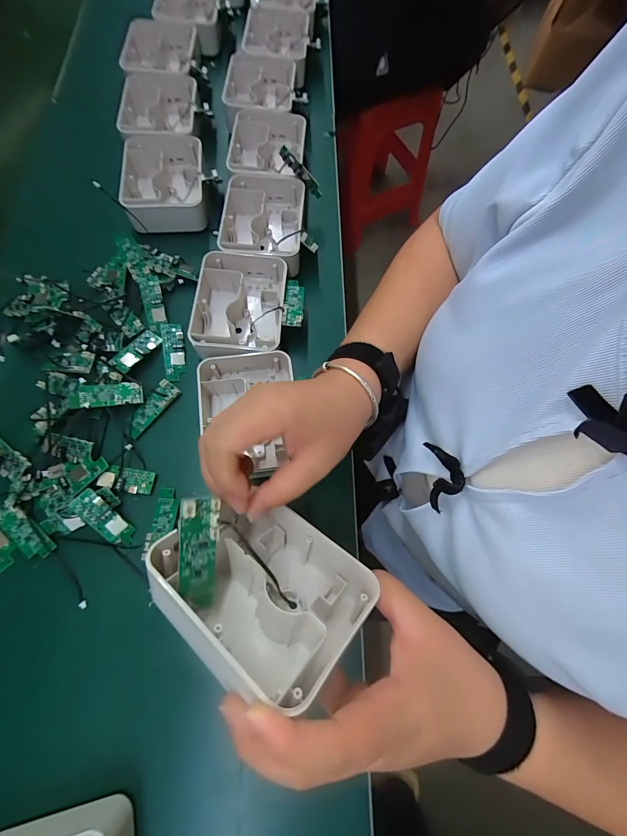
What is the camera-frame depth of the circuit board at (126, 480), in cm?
34.4
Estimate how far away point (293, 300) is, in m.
0.391
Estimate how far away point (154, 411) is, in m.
0.364
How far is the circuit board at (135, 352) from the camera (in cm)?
38.8
